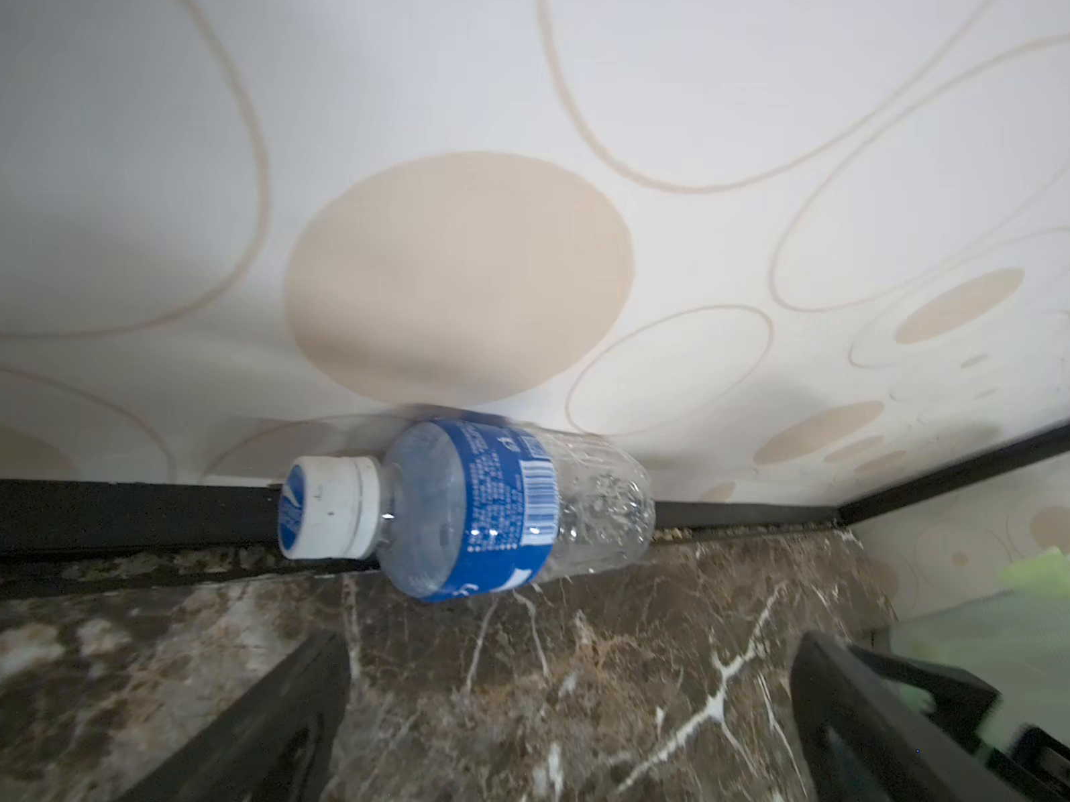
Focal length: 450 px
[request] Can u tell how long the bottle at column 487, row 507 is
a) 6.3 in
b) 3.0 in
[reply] a
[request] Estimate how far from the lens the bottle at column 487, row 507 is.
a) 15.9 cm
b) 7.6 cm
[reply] a
